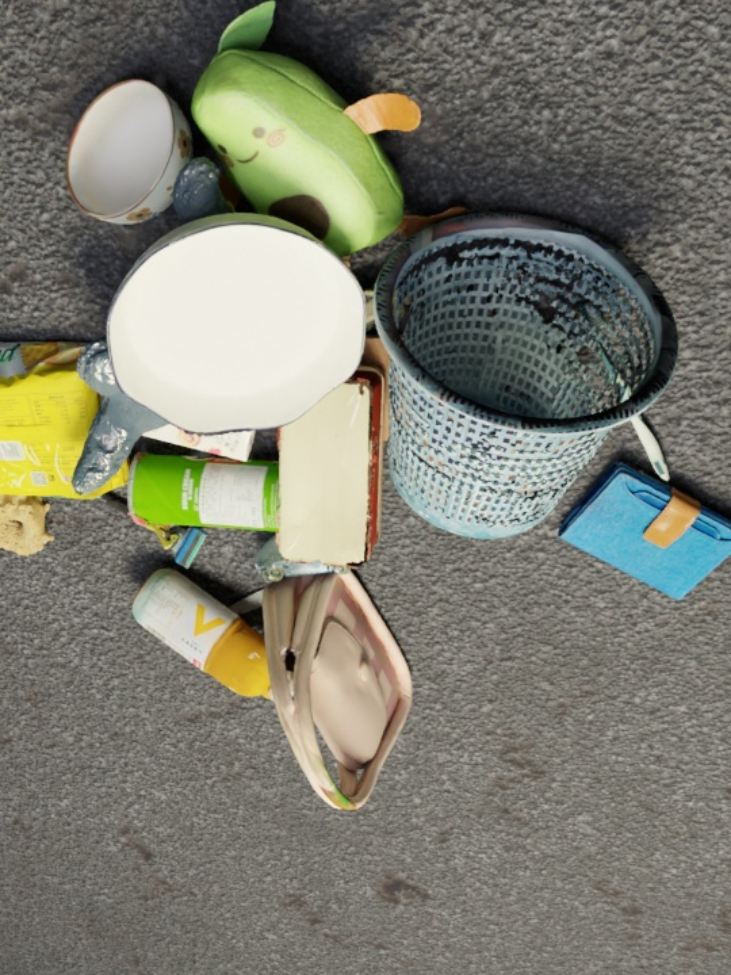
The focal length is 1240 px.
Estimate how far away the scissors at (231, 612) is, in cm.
132.4
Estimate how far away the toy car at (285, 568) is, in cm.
121.7
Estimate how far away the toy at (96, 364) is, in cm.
105.1
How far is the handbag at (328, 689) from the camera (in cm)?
120.7
